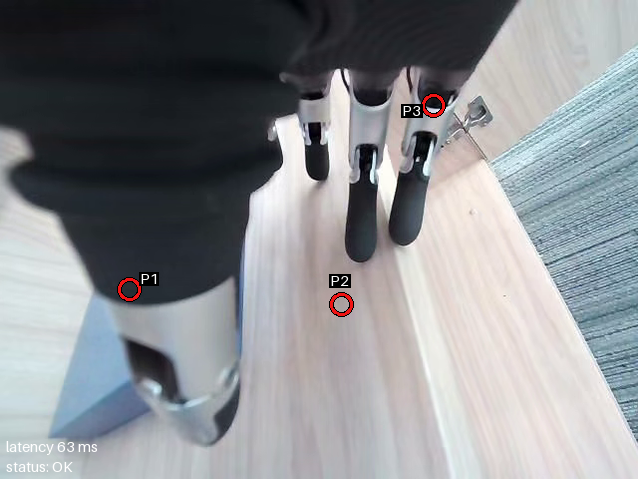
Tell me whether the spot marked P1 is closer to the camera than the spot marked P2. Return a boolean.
true
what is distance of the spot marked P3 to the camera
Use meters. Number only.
0.122
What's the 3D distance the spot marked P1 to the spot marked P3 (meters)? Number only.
0.122
